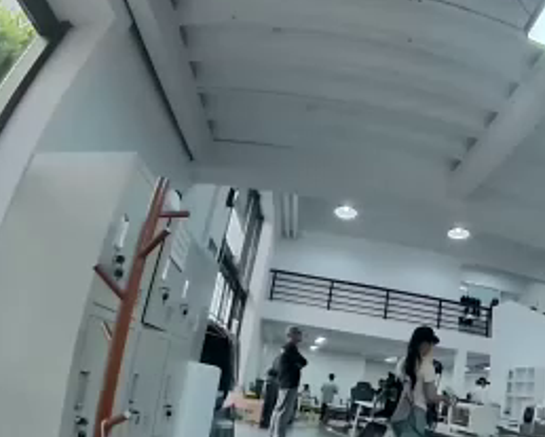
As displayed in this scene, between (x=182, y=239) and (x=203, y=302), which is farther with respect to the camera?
(x=203, y=302)

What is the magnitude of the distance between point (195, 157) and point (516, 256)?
461.1cm

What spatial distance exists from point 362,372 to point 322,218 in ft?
8.309

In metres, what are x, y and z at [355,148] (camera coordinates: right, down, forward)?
(0.615, -0.541, 2.435)

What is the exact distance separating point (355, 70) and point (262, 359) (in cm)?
400.7

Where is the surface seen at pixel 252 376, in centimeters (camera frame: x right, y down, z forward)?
(-33.2, 230.6, 429.8)

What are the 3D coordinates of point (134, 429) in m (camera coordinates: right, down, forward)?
(-0.546, 0.753, 0.974)

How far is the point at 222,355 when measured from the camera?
3064mm

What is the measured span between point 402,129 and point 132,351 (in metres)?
2.087

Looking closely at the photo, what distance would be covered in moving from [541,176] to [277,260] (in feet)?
12.403

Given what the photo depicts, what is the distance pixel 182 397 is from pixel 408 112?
218.1cm

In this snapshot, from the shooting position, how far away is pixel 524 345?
4839 millimetres

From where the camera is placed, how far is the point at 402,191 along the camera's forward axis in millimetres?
2457

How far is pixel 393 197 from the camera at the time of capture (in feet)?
8.073

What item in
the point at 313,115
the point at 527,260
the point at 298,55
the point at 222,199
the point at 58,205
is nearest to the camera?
the point at 58,205

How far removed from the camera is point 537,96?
1.384 meters

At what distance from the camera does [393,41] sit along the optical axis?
1.624m

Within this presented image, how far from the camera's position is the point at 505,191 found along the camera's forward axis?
230.6 centimetres

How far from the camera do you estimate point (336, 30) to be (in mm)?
1661

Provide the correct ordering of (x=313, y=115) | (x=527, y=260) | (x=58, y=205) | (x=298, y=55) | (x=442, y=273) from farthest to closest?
(x=442, y=273) → (x=527, y=260) → (x=313, y=115) → (x=298, y=55) → (x=58, y=205)

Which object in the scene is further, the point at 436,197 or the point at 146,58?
the point at 436,197

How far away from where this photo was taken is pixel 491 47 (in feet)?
4.761

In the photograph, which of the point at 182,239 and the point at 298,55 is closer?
the point at 182,239
